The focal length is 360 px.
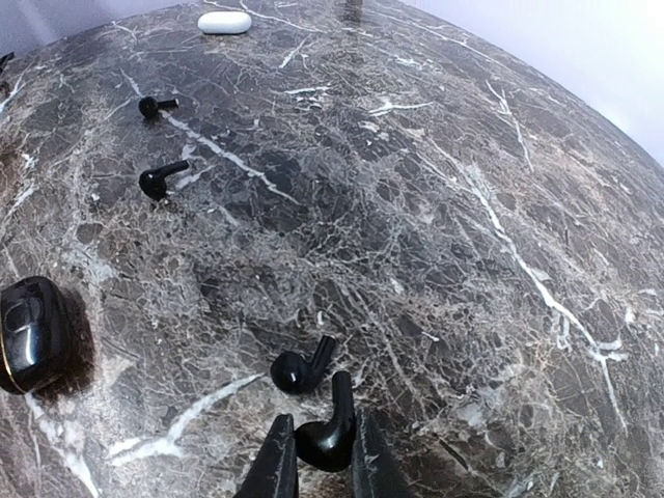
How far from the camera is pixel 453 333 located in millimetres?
152

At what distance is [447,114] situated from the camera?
27.6 cm

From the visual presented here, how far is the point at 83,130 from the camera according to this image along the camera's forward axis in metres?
0.230

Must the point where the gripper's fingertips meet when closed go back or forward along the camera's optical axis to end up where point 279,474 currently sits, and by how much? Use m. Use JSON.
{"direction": "back", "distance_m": 0.031}

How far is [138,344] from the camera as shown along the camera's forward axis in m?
0.135

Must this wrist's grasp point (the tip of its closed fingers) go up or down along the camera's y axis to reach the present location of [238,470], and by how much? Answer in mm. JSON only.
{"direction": "down", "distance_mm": 28}

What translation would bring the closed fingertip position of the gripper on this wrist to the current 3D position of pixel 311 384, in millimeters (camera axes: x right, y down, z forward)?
(-4, -2, 33)

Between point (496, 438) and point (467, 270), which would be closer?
point (496, 438)

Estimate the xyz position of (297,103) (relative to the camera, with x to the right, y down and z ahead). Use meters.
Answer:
(-0.019, -0.115, 0.261)

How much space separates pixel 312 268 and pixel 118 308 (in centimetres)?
9.4

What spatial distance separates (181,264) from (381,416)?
0.373 ft

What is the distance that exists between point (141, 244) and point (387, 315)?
0.127 meters

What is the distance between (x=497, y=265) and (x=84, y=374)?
211 millimetres

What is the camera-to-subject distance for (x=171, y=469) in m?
0.106

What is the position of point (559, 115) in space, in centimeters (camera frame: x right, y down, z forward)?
(26.9, -15.2, 32.1)

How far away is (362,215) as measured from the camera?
0.192 metres

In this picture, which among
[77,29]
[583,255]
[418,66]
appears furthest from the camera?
[77,29]

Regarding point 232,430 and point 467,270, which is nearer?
point 232,430

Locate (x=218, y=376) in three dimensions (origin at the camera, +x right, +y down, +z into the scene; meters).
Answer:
(-0.041, 0.050, 0.132)

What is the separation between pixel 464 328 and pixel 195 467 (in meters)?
0.129

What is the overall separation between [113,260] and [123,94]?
192mm

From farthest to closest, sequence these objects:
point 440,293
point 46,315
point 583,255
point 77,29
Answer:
point 77,29 → point 583,255 → point 440,293 → point 46,315

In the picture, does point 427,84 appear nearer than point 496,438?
No

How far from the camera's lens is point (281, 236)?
0.585ft

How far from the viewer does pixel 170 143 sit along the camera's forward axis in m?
0.221

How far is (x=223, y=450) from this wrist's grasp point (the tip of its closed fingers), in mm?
47

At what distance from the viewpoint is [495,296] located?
0.166m
